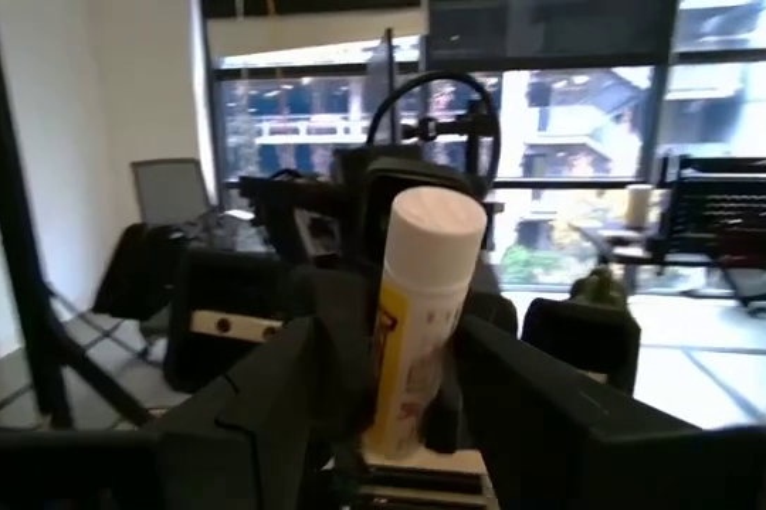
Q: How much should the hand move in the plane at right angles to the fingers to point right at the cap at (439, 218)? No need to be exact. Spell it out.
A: Right: seven millimetres, up: thirty-one millimetres
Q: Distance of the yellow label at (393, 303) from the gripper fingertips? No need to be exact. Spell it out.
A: Sixteen millimetres
